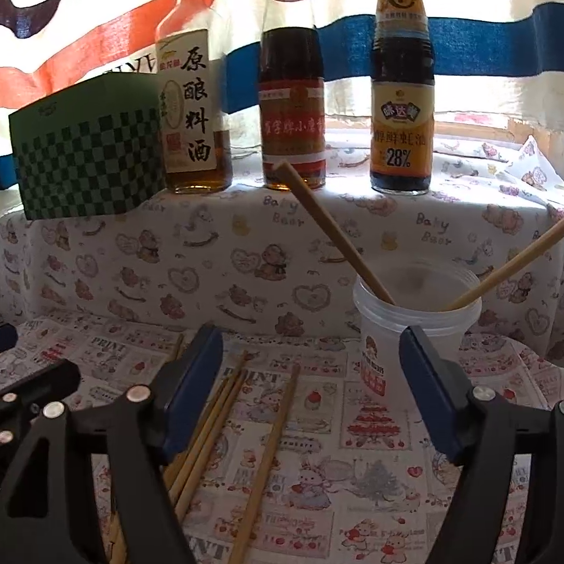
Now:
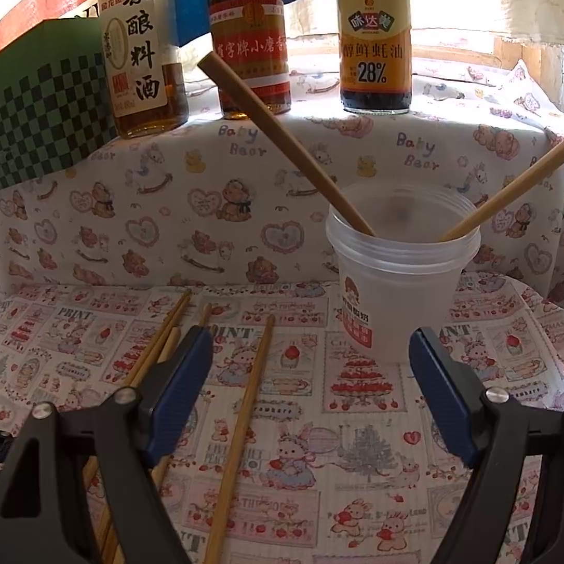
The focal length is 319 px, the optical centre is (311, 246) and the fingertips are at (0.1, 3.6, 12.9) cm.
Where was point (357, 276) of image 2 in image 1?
[376, 335]
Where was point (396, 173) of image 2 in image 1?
[414, 248]
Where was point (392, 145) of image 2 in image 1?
[412, 223]
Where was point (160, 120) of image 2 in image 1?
[207, 180]
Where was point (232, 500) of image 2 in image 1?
[256, 516]
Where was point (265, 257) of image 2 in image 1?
[294, 313]
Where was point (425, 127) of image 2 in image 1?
[441, 208]
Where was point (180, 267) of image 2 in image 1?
[215, 315]
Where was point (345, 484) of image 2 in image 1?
[356, 507]
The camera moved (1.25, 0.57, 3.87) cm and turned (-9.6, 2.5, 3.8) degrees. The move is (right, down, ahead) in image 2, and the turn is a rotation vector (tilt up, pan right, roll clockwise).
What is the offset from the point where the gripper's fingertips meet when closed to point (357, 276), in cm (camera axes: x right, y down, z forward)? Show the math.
Match in image 1: (376, 335)
Lens distortion: small
Without the rotation = (376, 335) rotated by (9.6, -2.5, -3.8) degrees = (364, 275)
Parallax in x = 364 − 357 = 7 px, too small to triangulate
Estimated depth ≈ 17.9 cm
Right of the camera = (x − centre x) × depth / focal length = (357 − 311) × 17.9 / 319 = 2.6 cm
Down from the camera = (y − centre y) × depth / focal length = (276 − 246) × 17.9 / 319 = 1.7 cm
From the fingertips = (right, down, depth) − fingertips = (2.6, 1.7, 17.9) − (0.1, 3.6, 12.9) = (2.5, -1.9, 5.0) cm
Is that point where the fingertips would close? no
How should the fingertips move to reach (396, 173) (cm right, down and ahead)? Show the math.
Match in image 1: (414, 248)
Lens distortion: too large to triangulate
Estimated depth ≈ 23.5 cm
Right of the camera ≈ 6.5 cm
Down from the camera ≈ -5.6 cm
From the fingertips = (right, down, depth) − fingertips = (6.5, -5.6, 23.5) − (0.1, 3.6, 12.9) = (6.4, -9.2, 10.6) cm
Is that point where the fingertips would close? no
